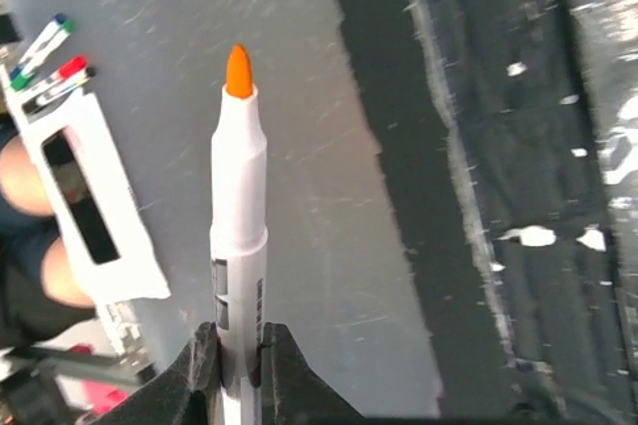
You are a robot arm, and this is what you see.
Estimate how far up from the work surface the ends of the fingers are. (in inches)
The drop is 8.7 inches.
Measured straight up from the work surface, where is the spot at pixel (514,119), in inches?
Its height is 0.0 inches.
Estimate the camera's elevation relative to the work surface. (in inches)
It's 12.0 inches up.
